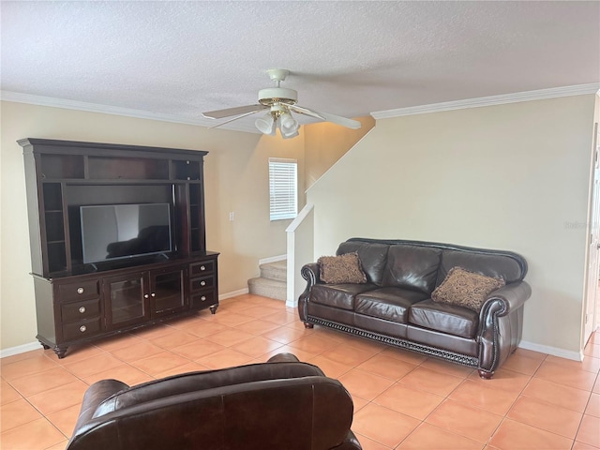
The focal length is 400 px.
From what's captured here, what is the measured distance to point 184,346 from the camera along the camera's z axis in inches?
160

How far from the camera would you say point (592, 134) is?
3.55 meters

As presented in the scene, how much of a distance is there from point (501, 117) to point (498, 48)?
1.64 meters

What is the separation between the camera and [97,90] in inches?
143

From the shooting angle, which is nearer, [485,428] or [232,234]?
[485,428]

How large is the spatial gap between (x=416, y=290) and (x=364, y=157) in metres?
1.79

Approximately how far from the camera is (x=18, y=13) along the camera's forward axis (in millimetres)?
1986

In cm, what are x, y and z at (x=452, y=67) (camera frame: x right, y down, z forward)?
(111, -115, 294)

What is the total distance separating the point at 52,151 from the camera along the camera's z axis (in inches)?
147

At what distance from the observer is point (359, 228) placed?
17.0ft

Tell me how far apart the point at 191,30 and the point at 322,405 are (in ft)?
6.62

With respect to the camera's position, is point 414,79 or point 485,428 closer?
point 485,428

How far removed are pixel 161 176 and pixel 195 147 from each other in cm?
65

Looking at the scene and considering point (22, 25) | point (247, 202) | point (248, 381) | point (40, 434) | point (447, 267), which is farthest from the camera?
point (247, 202)

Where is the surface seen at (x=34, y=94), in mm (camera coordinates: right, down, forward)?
(-2463, -1212, 3742)

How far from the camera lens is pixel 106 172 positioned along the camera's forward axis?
4395 mm

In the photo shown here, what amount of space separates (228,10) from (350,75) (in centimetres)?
141

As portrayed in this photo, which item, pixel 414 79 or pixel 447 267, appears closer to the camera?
pixel 414 79

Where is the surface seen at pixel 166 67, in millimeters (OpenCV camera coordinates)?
(-971, -1148, 2936)

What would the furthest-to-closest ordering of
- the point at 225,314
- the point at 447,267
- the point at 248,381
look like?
the point at 225,314
the point at 447,267
the point at 248,381

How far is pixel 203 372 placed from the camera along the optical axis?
1504 mm

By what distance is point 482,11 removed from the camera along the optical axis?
2.01m

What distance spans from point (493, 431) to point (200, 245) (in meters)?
3.74
